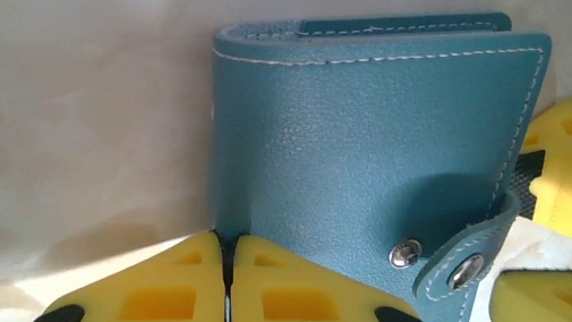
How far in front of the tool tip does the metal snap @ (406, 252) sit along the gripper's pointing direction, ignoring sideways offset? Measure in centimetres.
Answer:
0.9 centimetres
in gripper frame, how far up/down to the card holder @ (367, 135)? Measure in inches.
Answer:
up 1.0 inches
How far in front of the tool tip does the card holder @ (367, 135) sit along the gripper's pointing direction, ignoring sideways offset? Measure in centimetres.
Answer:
0.7 centimetres
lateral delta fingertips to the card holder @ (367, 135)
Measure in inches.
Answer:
right 1.1 inches
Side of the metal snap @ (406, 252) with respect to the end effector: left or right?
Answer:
right
